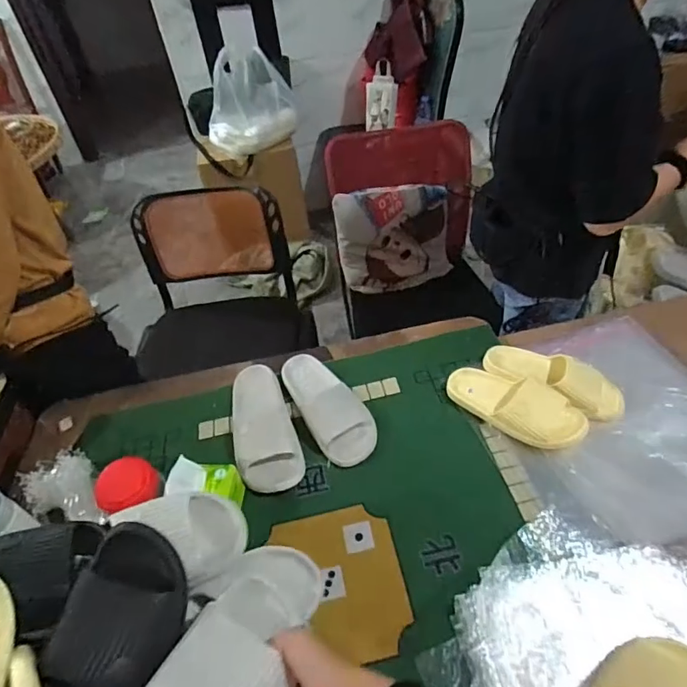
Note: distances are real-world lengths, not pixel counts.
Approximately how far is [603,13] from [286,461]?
2.744ft

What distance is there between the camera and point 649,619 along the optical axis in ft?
1.964

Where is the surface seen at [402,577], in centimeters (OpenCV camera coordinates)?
(8.4, 33.5, 68.6)

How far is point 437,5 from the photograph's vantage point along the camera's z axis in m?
1.654

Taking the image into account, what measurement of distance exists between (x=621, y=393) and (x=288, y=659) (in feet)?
2.140

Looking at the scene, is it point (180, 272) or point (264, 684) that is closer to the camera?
point (264, 684)

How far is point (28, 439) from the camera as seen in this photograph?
0.912 meters

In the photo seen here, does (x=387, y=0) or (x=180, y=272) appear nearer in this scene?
(x=387, y=0)

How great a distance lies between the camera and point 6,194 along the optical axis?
0.744 m

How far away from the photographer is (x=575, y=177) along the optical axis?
0.829 metres

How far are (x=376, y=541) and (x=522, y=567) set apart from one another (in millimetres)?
207

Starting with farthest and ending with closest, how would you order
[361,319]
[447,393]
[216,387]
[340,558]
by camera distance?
[361,319], [216,387], [447,393], [340,558]

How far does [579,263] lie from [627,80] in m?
0.328

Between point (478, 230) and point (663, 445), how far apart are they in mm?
510

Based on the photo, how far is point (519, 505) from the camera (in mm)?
728

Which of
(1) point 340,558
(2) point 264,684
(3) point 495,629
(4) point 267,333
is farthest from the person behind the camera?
(4) point 267,333

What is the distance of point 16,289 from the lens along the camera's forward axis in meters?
0.782

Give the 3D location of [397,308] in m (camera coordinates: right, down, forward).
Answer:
(0.160, -0.104, 1.426)

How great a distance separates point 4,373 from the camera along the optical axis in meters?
0.866

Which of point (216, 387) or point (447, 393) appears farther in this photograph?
point (216, 387)

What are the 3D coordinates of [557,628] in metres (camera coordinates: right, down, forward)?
(0.266, 0.353, 0.595)

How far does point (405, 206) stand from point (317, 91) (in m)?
0.995

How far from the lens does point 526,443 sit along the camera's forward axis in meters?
0.775
